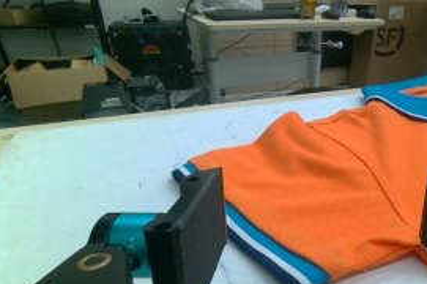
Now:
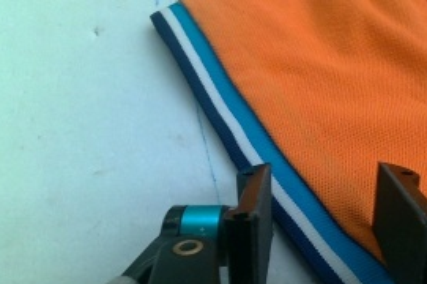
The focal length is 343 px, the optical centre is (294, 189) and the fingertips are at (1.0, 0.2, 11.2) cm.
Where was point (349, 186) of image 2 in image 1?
[294, 234]
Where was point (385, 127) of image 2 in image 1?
[316, 206]
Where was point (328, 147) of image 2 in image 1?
[280, 218]
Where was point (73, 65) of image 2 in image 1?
[126, 203]
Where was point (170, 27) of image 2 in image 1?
[183, 174]
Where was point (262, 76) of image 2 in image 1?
[239, 191]
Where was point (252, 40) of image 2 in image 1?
[232, 175]
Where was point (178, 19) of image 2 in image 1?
[188, 169]
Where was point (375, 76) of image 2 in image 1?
[308, 183]
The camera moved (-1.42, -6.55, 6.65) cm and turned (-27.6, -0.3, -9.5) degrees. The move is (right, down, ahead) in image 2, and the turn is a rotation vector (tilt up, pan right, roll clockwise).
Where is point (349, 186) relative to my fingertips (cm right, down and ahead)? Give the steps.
Same point in image 1: (294, 234)
Lens distortion: small
Without the rotation = (294, 234) rotated by (27.6, 0.3, 9.5) degrees = (302, 64)
Parallax in y = 64 - 186 = -122 px
Pixels from centre = 64 - 189 = -125 px
Depth = (focal length * move down - pixels from centre * move ahead) / parallax = (343 * (-6.55) - (-125) * 6.65) / (-122) = (-2246.65 - (-831.25)) / (-122) = -1415.4 / (-122) = 11.6 cm
Right of the camera = (x - centre x) * depth / focal length = (349 - 294) * 11.6 / 343 = 1.9 cm
Down from the camera = (y - centre y) * depth / focal length = (186 - 189) * 11.6 / 343 = -0.1 cm
Offset = (right, down, depth) - fingertips = (1.9, -0.1, 11.6) - (1.0, 0.2, 11.2) = (0.9, -0.3, 0.4) cm
Would the fingertips close on that exact spot? maybe
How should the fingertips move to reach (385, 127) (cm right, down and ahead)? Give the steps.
Same point in image 1: (316, 206)
Lens distortion: small
Without the rotation = (316, 206) rotated by (27.6, 0.3, 9.5) degrees = (331, 36)
Parallax in y = 36 - 127 = -91 px
Pixels from centre = 36 - 189 = -153 px
Depth = (focal length * move down - pixels from centre * move ahead) / parallax = (343 * (-6.55) - (-153) * 6.65) / (-91) = (-2246.65 - (-1017.45)) / (-91) = -1229.2 / (-91) = 13.5 cm
Right of the camera = (x - centre x) * depth / focal length = (385 - 294) * 13.5 / 343 = 3.6 cm
Down from the camera = (y - centre y) * depth / focal length = (127 - 189) * 13.5 / 343 = -2.4 cm
Offset = (right, down, depth) - fingertips = (3.6, -2.4, 13.5) - (1.0, 0.2, 11.2) = (2.6, -2.6, 2.3) cm
Would the fingertips close on that exact spot? no
